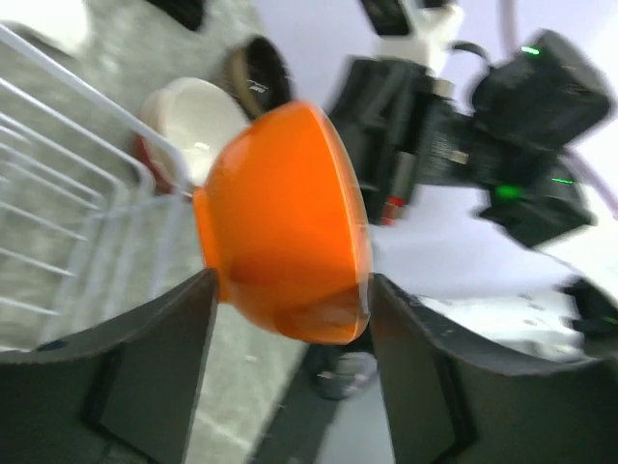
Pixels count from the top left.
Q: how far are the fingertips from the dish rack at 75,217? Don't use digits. Two hundred sixty-three millimetres.
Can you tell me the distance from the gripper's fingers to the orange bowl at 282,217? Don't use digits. Twenty-eight millimetres.
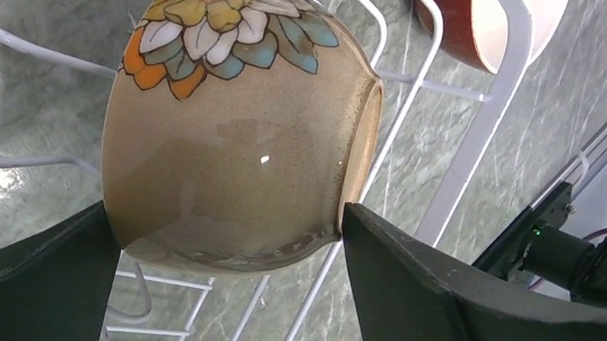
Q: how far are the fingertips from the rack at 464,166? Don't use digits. One hundred one millimetres.
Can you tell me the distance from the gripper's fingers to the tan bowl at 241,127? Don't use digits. Forty-three millimetres.
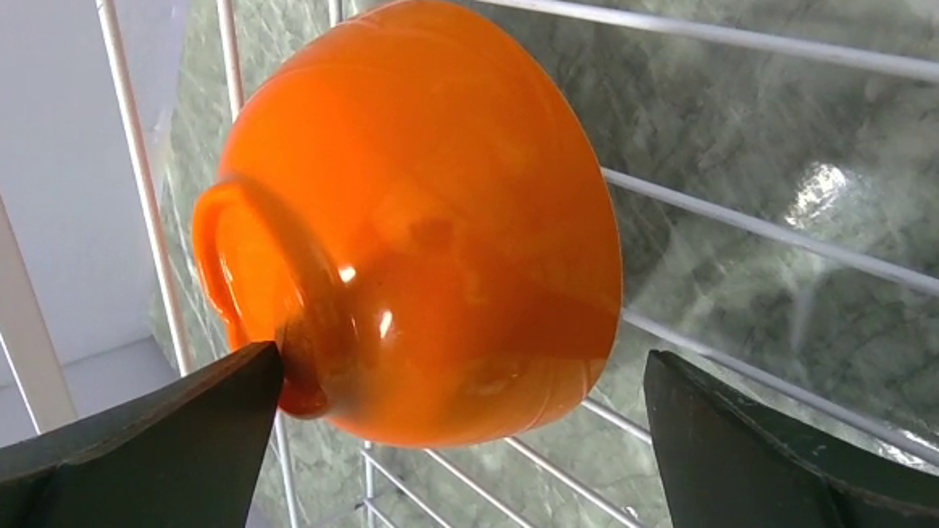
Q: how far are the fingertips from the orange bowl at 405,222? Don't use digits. Forty-eight millimetres.
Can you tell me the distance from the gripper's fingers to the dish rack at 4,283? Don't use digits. One hundred thirteen millimetres.
